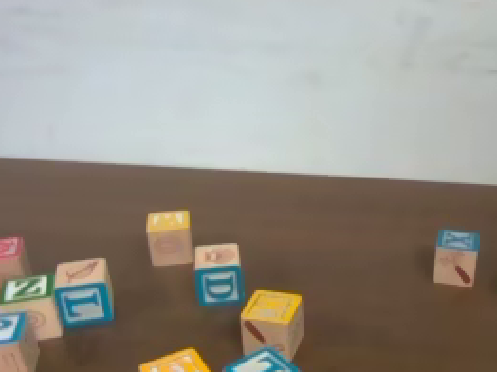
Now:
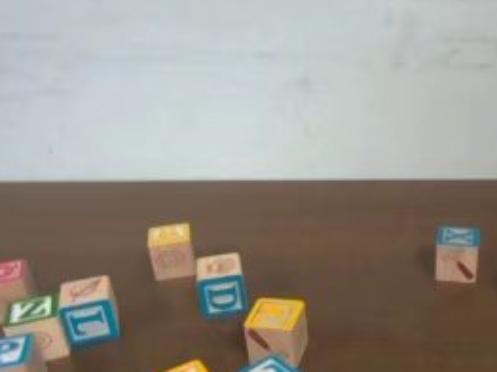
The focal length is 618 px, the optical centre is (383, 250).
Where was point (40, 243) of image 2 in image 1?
[37, 222]
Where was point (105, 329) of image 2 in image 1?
[99, 312]
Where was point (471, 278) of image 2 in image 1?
[468, 282]
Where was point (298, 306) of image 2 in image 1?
[296, 300]
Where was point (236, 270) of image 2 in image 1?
[234, 260]
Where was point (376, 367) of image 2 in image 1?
[370, 365]
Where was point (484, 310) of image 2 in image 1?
[480, 315]
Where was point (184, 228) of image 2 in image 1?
[184, 216]
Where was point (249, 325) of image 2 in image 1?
[245, 316]
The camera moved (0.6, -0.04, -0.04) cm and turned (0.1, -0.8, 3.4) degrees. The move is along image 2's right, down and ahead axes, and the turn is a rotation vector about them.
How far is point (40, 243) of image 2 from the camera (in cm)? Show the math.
In image 1: (37, 222)
Lens distortion: small
Corrected for the turn = (37, 222) rotated by (-0.1, 0.8, -3.4) degrees = (47, 243)
Parallax in x = 47 - 40 = 7 px, too small to triangulate
Depth by eye: about 52.6 cm
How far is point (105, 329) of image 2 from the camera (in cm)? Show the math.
In image 1: (99, 312)
Lens distortion: small
Corrected for the turn = (99, 312) rotated by (-0.1, 0.8, -3.4) degrees = (113, 329)
Parallax in x = 113 - 105 = 8 px, too small to triangulate
Depth by eye: about 40.5 cm
